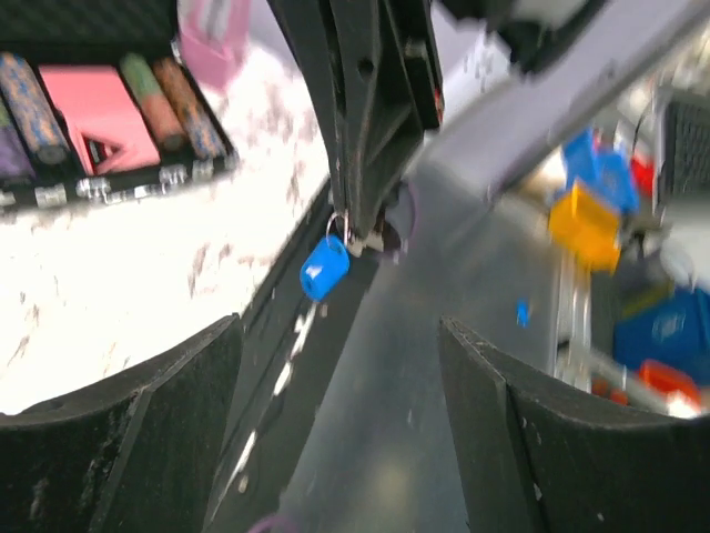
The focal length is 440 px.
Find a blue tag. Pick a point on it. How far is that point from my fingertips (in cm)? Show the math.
Where the fingertips would meet: pixel (339, 326), depth ≈ 14.9 cm
Blue tag: pixel (326, 265), depth ≈ 22.4 cm
Forward = object depth - fingertip depth = 22.4 - 14.9 = 7.5 cm
Right of the fingertips ≈ -1.0 cm
Down from the fingertips ≈ -2.2 cm
Distance = √(forward² + right² + down²) = √(7.5² + (-1.0)² + (-2.2)²) = 7.9 cm
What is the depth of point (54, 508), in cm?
6.2
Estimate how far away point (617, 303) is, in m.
2.546
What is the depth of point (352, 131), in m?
0.211
